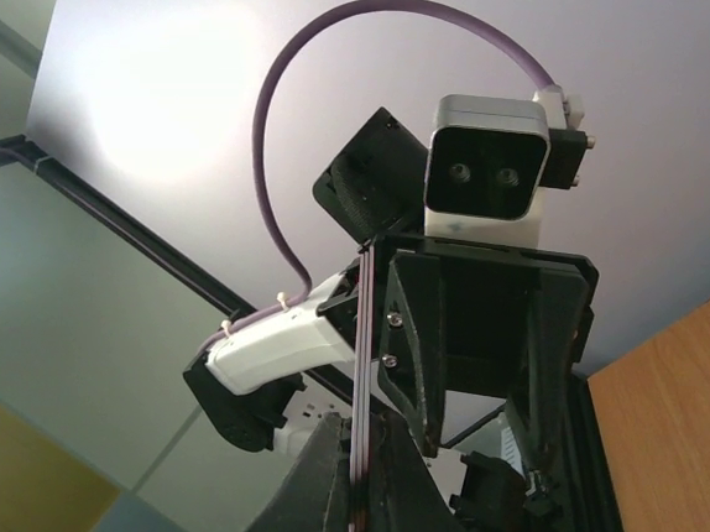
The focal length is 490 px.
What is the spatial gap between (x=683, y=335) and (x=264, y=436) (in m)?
0.496

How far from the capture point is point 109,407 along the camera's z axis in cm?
113.6

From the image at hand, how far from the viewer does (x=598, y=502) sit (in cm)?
51.7

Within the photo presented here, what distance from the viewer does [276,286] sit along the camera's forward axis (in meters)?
0.818

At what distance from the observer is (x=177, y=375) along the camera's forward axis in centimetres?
100.7

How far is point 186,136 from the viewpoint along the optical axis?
715 millimetres

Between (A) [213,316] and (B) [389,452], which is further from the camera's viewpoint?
(A) [213,316]

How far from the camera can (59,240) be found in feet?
2.959

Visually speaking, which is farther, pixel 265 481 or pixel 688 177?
pixel 265 481

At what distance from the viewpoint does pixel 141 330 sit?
966 millimetres

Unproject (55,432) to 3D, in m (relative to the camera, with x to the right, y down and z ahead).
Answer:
(-0.785, 0.436, 1.258)

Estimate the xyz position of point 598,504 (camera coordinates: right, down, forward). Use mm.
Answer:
(262, 257, 516)

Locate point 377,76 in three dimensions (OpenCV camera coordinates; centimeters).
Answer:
(2.9, -23.9, 60.7)

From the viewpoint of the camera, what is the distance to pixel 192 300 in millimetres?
881

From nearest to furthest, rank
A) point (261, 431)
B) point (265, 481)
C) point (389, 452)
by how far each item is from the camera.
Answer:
point (389, 452), point (261, 431), point (265, 481)

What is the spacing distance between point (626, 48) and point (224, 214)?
586 millimetres

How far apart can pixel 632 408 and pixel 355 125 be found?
48.7cm

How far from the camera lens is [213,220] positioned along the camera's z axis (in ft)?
2.563

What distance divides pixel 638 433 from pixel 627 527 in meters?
0.104

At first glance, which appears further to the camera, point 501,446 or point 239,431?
point 501,446

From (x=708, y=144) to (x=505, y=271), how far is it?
1.735 feet

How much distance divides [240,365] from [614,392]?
462 mm

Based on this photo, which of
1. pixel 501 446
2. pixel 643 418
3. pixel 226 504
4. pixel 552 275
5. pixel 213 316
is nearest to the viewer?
pixel 552 275
